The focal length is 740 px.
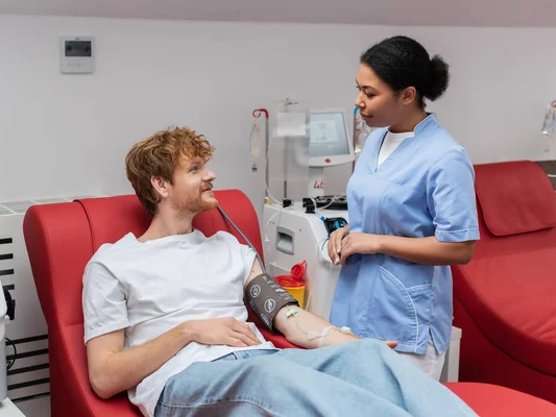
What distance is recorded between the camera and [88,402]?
1.76m

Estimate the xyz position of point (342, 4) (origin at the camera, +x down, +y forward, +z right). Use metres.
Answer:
(-0.80, 2.90, 0.25)

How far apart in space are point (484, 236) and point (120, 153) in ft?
4.72

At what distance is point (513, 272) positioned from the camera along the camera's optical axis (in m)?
2.88

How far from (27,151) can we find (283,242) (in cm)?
90

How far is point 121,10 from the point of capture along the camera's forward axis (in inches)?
97.5

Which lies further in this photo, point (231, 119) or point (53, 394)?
point (231, 119)

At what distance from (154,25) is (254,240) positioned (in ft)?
2.85

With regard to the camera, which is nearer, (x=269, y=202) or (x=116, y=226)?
(x=116, y=226)

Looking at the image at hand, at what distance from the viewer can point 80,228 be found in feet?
6.53

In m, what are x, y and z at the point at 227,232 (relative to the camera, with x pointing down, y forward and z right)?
(0.07, 2.16, -0.15)

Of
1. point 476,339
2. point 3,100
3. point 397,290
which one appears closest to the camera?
point 397,290

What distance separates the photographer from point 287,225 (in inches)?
99.3

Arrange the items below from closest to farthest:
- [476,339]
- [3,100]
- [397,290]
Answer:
1. [397,290]
2. [3,100]
3. [476,339]

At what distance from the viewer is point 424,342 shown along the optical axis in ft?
6.41

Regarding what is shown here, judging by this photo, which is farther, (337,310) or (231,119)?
(231,119)

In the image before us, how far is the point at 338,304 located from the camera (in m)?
2.09

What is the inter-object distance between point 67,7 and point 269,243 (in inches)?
40.7

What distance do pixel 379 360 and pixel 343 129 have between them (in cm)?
123

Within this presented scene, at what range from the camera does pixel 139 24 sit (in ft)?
8.29

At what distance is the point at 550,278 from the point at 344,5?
4.43 ft

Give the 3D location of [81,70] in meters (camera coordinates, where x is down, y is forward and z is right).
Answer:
(-0.45, 2.43, -0.64)

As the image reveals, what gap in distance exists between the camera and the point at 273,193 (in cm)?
295
